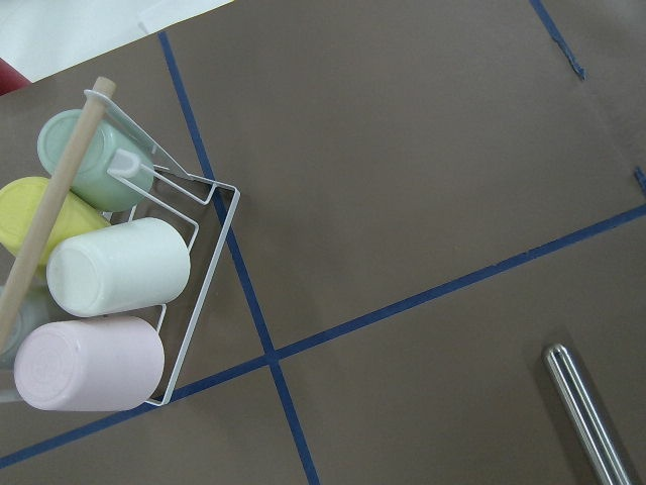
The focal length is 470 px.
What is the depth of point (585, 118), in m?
0.477
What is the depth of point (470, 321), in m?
0.445
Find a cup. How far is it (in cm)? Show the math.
Position in the image: (97, 364)
Edges: (89, 319), (89, 410)
Size in the image = 410 - 319 = 91 px
True size ≈ 6.3 cm
Distance = focal length * true size / size in the image = 470 * 6.3 / 91 = 32.5 cm
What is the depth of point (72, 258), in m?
0.328
